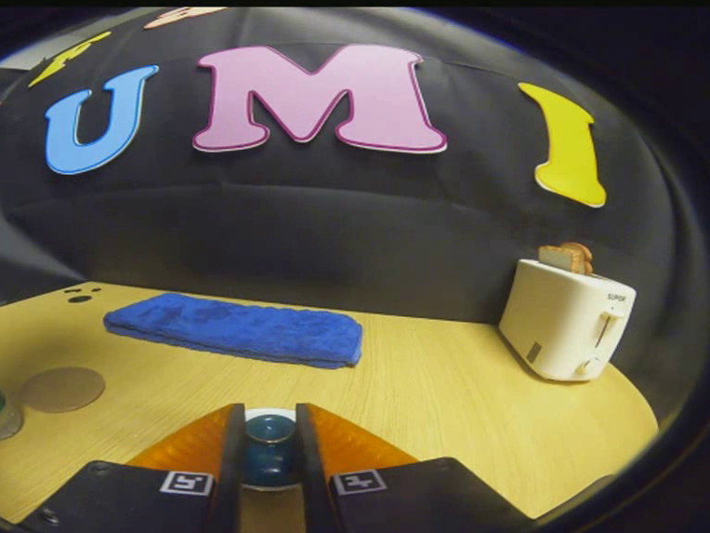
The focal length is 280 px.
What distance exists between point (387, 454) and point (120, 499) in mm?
91

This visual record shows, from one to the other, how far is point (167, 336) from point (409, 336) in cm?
33.5

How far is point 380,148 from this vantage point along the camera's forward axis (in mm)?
382

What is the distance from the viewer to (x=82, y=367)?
171mm

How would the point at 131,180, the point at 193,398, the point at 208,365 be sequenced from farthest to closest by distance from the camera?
the point at 131,180
the point at 208,365
the point at 193,398

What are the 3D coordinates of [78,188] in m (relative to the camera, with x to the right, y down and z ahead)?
(-0.578, -0.256, 0.368)

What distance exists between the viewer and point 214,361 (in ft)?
0.86

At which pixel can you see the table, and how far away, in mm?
(434, 405), 236 mm

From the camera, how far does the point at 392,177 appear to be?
1.309ft

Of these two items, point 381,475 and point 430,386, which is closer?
point 381,475

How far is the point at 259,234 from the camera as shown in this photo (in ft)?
1.42

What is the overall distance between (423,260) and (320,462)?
400mm

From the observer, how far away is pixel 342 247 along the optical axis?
1.447ft

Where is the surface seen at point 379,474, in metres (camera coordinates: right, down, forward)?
(0.014, 0.068, 0.062)

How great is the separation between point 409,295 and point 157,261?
47.5 cm

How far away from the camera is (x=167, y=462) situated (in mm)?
53

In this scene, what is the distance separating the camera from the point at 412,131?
1.211 ft
